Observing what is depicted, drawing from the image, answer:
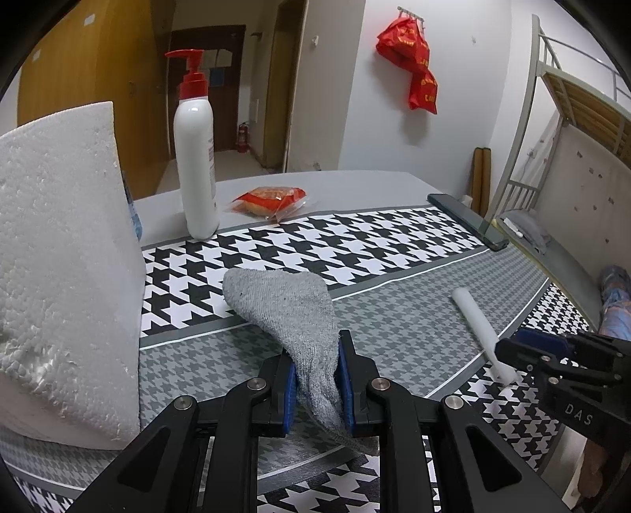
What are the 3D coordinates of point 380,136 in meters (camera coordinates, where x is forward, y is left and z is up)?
(1.204, -0.364, 0.796)

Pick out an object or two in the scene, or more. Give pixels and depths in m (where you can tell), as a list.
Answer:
- large white foam block [59,268]
- white pump bottle [195,157]: 0.179 m
- tube [478,327]: 0.176 m
- houndstooth tablecloth [355,245]: 0.258 m
- grey sock [287,308]: 0.118 m
- red snack packet [270,199]: 0.273 m

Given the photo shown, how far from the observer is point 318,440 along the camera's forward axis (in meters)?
0.115

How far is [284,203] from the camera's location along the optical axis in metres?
0.269

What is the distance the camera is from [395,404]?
0.221 ft

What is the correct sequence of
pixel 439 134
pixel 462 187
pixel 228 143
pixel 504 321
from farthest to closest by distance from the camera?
pixel 228 143, pixel 462 187, pixel 439 134, pixel 504 321

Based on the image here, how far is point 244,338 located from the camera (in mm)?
160

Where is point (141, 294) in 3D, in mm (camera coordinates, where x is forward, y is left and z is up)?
(166, 148, -16)

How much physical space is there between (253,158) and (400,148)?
2186mm

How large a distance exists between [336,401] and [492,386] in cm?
14.9

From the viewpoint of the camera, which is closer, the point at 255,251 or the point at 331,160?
the point at 255,251

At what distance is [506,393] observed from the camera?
0.137 m

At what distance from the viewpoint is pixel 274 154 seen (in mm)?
2465

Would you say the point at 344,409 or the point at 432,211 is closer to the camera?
the point at 344,409

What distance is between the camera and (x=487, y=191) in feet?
5.767

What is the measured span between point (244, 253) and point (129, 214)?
0.118 metres

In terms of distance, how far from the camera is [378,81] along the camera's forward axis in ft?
3.137

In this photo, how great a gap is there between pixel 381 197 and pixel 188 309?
326 mm
